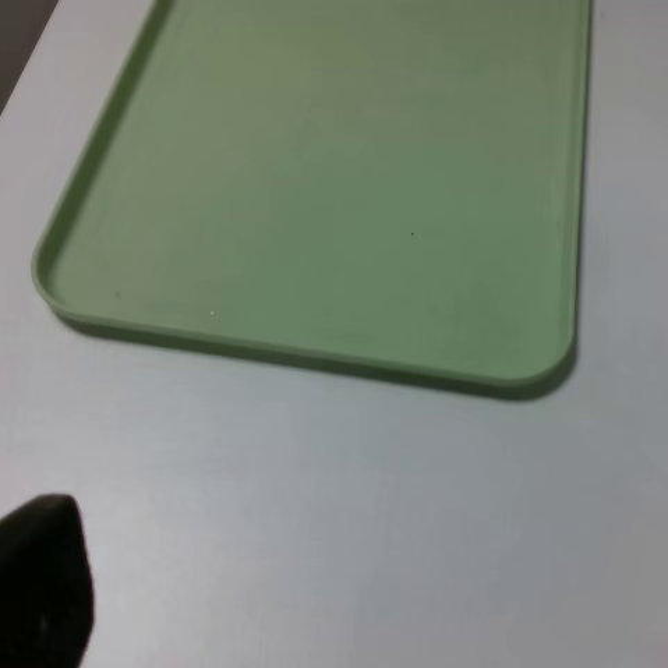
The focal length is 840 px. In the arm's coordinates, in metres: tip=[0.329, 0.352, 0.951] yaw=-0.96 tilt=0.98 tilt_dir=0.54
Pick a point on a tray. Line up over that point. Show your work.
Tray: pixel (334, 183)
Where the gripper would land: below the picture
Gap right in the picture ≈ -0.019 m
Gap up in the picture ≈ 0.268 m
Picture right, in the arm's axes = (cos(yaw), sin(yaw)) = (cos(-0.96), sin(-0.96)) = (0.574, -0.819)
Picture up, in the arm's axes = (-sin(yaw), cos(yaw)) = (0.819, 0.574)
Move = gap right × picture right + gap up × picture up = -0.019 × (0.574, -0.819) + 0.268 × (0.819, 0.574) = (0.209, 0.169) m
Goal = tip + move = (0.329, 0.352) + (0.209, 0.169) = (0.538, 0.521) m
Length of the move = √(0.209² + 0.169²) = 0.269 m
Lined up before the move (within 0.02 m)? 0.269 ≥ 0.02, so no
